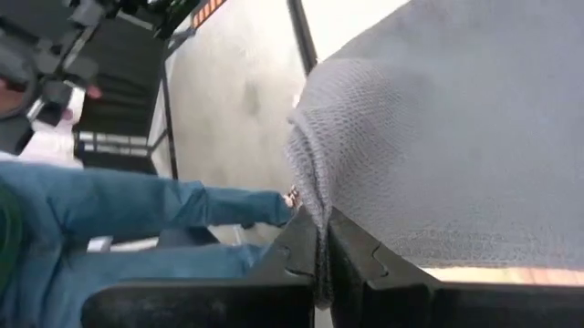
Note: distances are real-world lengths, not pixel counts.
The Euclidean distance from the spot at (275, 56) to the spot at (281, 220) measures eighty-one centimetres.
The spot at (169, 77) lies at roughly two hundred twenty centimetres from the camera.
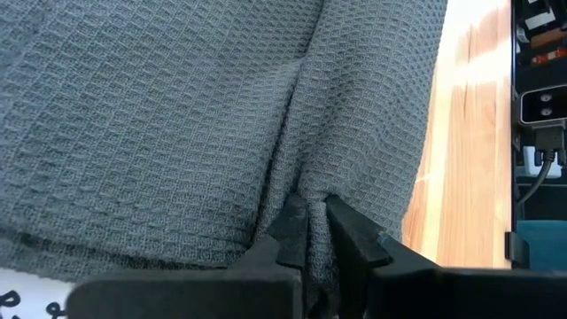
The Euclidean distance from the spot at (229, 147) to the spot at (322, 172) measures four centimetres.
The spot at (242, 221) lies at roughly ten centimetres from the camera.
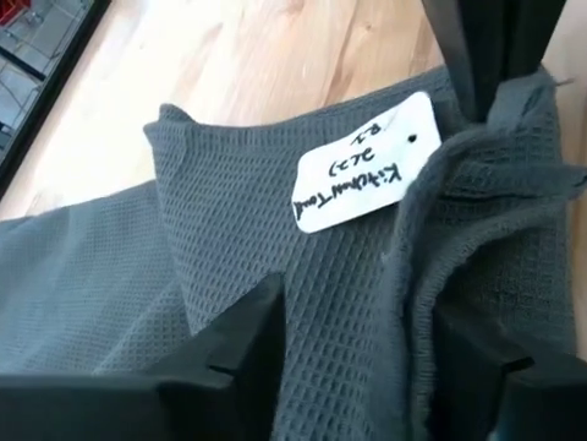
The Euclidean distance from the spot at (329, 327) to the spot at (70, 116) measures forty-nine centimetres.
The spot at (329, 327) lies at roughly twelve centimetres from the camera.
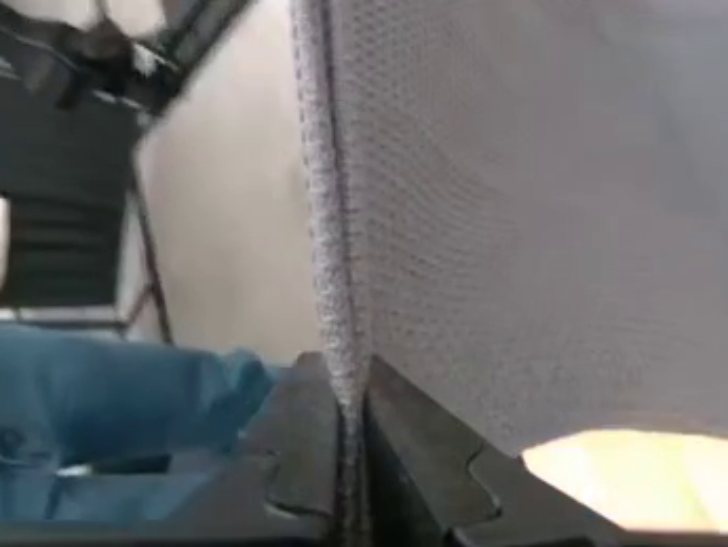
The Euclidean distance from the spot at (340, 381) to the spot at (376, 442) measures one centimetre.
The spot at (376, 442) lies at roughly eight centimetres from the camera.
